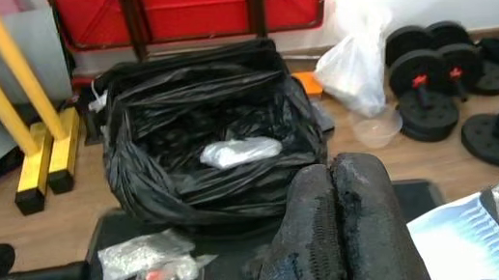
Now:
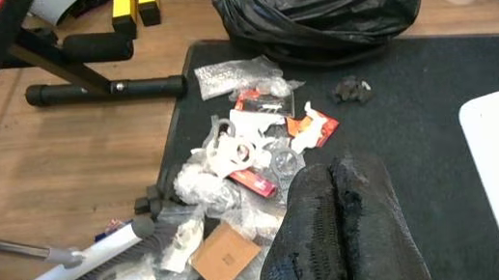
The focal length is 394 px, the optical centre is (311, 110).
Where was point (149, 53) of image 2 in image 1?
[54, 228]
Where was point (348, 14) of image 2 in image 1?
[253, 189]
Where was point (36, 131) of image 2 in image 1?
out of view
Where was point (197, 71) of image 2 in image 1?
[100, 254]
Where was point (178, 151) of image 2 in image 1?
out of view
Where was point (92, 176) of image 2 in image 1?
out of view
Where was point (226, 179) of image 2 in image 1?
out of view
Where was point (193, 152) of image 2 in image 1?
out of view
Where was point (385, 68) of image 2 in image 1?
hidden
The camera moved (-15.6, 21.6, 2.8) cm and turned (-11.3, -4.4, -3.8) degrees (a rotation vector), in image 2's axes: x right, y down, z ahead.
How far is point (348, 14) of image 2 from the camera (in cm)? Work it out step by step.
Match in image 1: (253, 189)
Lens distortion: small
Without the rotation = (253, 189) rotated by (11.3, 4.4, 3.8) degrees = (282, 107)
Parallax in y = 107 - 14 = 93 px
Pixels from centre = 107 - 110 = -3 px
Depth = (focal length × move down - pixels from centre × move ahead) / parallax = (394 × 21.6 - (-3) × 2.8) / 93 = (8510.4 - (-8.4)) / 93 = 8518.8 / 93 = 91.6 cm
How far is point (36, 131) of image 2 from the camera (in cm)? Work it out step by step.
Match in image 1: out of view, so can't triangulate
Depth ≈ 93.8 cm
